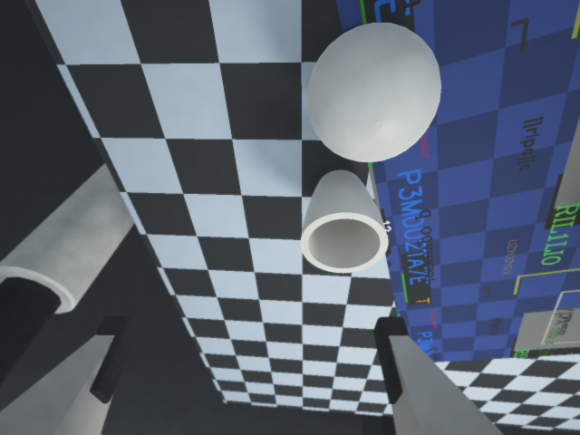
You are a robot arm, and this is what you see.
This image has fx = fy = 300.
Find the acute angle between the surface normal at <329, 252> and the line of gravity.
85°.
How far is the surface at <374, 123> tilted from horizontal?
6°.
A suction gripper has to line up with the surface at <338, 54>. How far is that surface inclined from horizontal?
67°.
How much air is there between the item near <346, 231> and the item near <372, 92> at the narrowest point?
2.4 centimeters.
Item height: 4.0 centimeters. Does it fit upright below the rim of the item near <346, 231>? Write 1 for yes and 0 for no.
1
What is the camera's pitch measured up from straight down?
41°.
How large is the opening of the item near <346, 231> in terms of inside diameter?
4.5 centimeters.
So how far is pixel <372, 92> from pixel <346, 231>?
11.9 centimeters.
